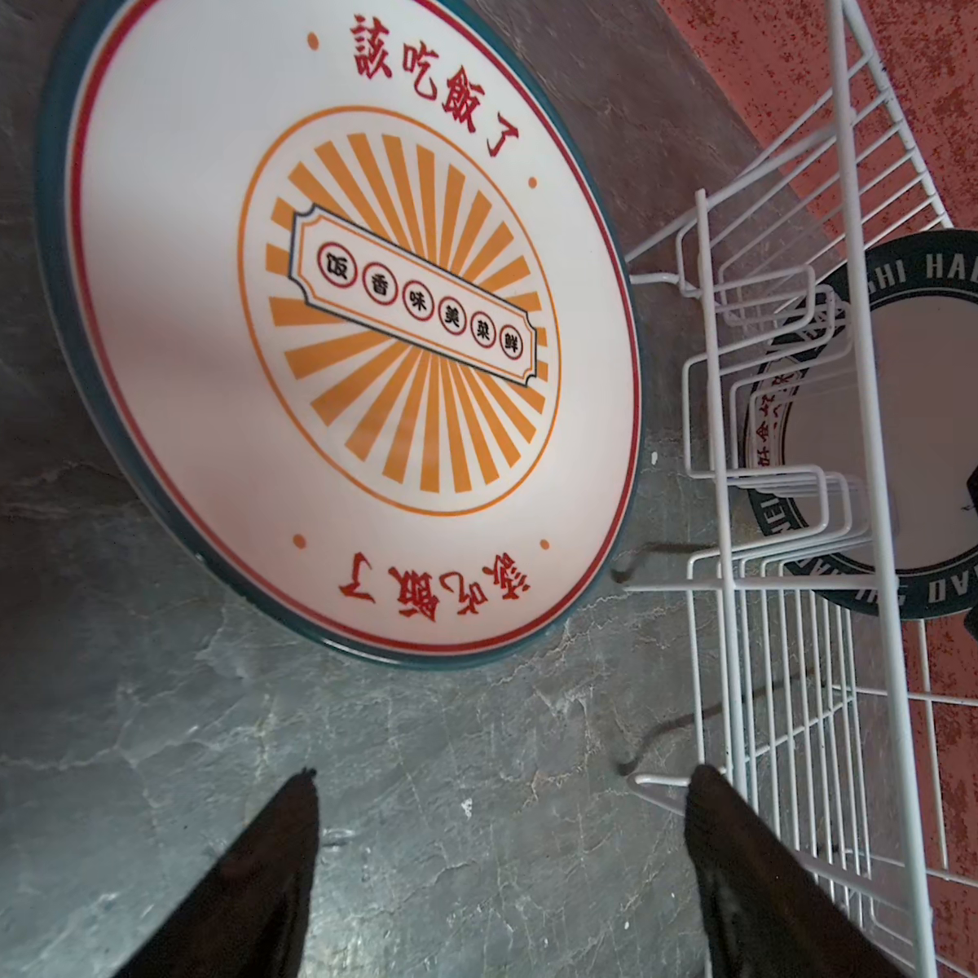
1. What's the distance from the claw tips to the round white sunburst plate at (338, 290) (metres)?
0.133
